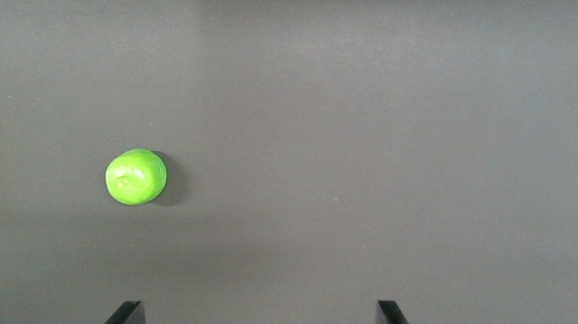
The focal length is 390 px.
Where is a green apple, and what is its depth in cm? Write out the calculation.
Position in the image: (137, 174)
Endpoints: (108, 191), (163, 163)
Size in the image = √((163 - 108)² + (191 - 163)²) = 62 px
True size ≈ 8.1 cm
Distance = focal length × true size / size in the image = 390 × 8.1 / 62 = 51.0 cm
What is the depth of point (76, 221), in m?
0.60
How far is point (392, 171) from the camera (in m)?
0.57
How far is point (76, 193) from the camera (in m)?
0.59
